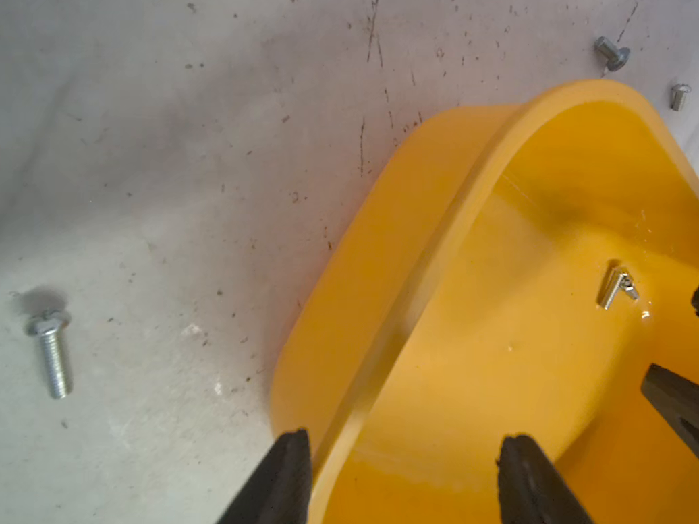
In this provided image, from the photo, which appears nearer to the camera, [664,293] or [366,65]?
[366,65]

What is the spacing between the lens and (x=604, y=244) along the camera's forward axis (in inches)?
8.99

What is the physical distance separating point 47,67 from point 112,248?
1.80 inches

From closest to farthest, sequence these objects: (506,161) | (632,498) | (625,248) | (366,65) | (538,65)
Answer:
(506,161), (366,65), (538,65), (625,248), (632,498)

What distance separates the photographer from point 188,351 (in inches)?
6.11

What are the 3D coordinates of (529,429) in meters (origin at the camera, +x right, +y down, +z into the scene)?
(0.098, 0.084, 0.246)

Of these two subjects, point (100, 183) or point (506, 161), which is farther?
point (100, 183)

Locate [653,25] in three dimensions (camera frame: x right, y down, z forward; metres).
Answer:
(0.156, -0.113, 0.204)

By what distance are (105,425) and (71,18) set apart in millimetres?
107

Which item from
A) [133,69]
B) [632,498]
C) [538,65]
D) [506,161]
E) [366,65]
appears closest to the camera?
[506,161]

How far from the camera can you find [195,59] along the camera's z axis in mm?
129

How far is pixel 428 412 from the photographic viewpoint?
208mm

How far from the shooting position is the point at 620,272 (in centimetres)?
24.0

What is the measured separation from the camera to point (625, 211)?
0.623ft

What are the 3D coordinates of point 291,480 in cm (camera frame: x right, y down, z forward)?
(-0.9, 3.5, 8.7)

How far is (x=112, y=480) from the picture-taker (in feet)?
0.52

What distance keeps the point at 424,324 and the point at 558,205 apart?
0.08 m

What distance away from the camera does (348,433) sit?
0.346ft

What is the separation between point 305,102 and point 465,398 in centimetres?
14.5

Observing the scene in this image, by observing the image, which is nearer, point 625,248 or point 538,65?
point 538,65

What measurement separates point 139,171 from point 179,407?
0.07 meters

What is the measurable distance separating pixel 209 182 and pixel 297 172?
1.06 inches

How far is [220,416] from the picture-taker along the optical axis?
0.548 feet
